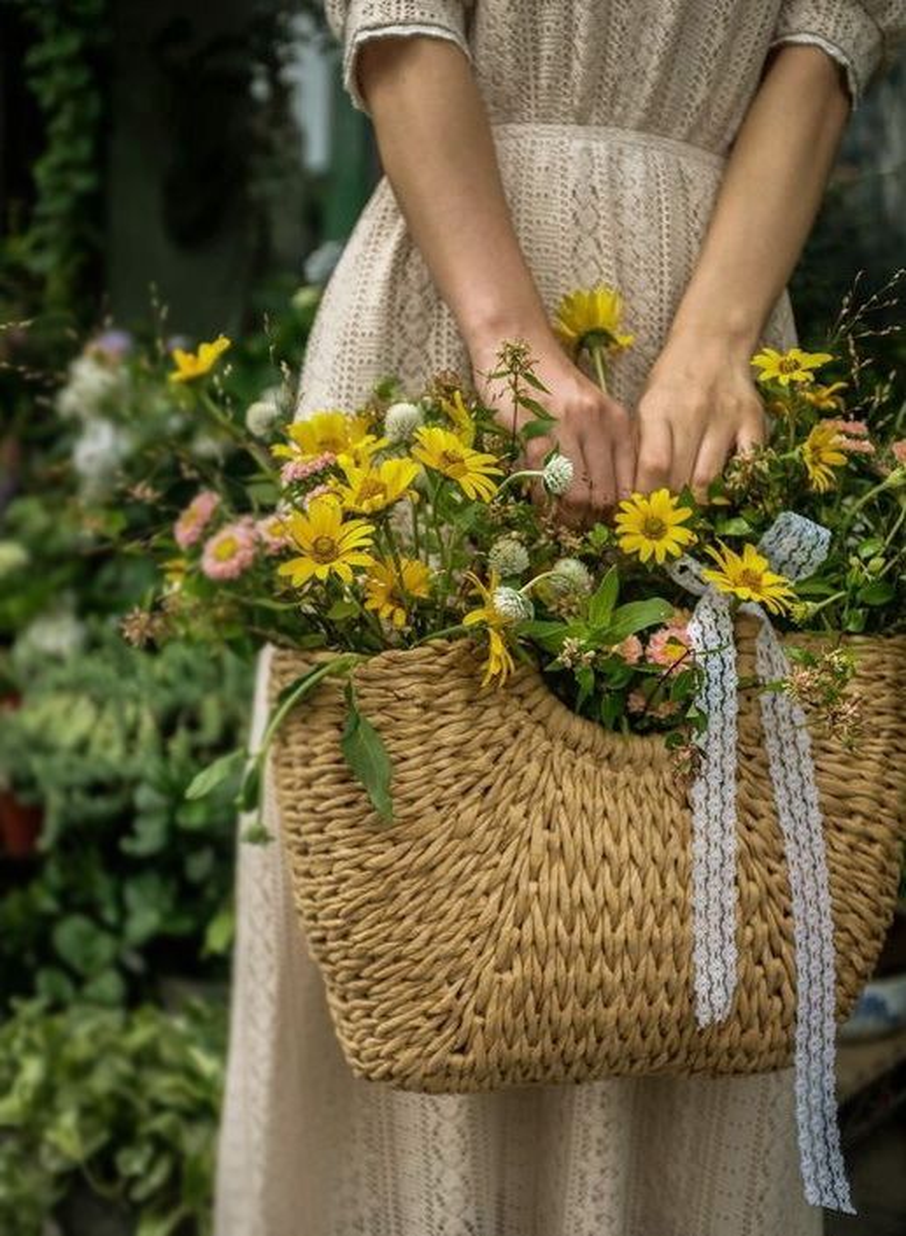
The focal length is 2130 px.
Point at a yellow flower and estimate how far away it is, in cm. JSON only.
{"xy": [493, 628], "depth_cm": 111.1}
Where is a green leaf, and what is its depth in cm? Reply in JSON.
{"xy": [367, 756], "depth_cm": 112.6}
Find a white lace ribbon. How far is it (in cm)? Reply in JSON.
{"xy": [801, 847], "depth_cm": 114.7}
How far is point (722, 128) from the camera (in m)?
1.345
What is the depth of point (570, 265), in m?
1.313
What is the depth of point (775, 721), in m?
1.172
